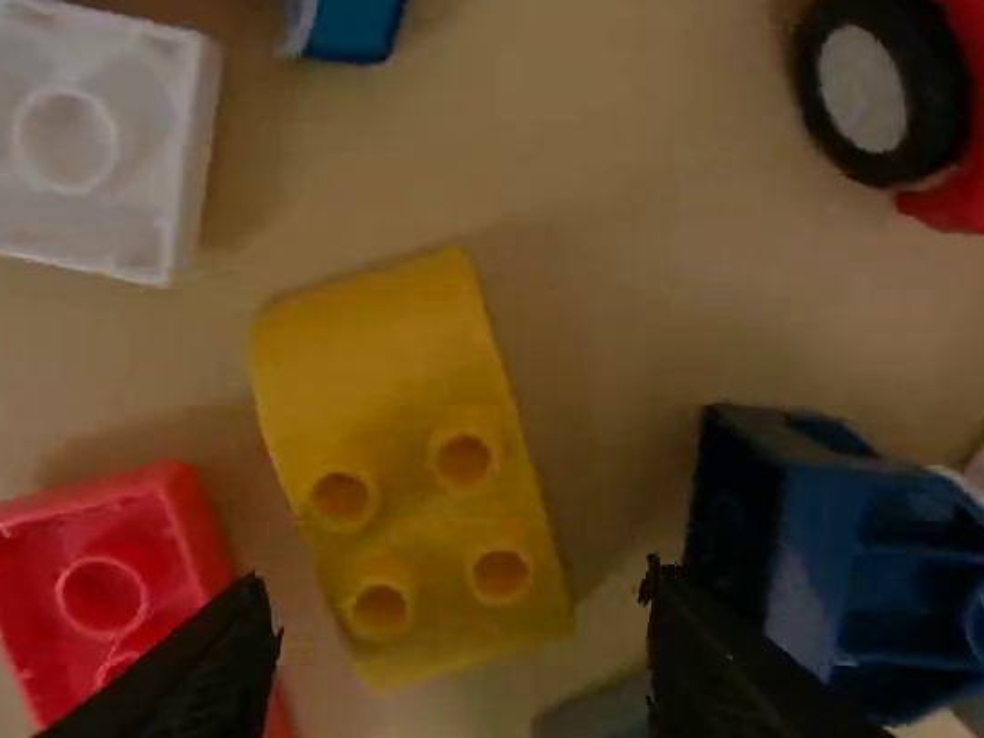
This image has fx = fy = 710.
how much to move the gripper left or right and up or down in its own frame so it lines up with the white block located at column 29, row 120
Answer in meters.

Left 0.055 meters / up 0.060 meters.

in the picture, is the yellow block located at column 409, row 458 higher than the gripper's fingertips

Yes.

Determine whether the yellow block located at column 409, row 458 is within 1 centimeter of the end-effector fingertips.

No.

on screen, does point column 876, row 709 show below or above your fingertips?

Below.

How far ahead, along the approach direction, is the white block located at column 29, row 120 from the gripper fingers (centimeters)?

Approximately 2.3 centimeters.

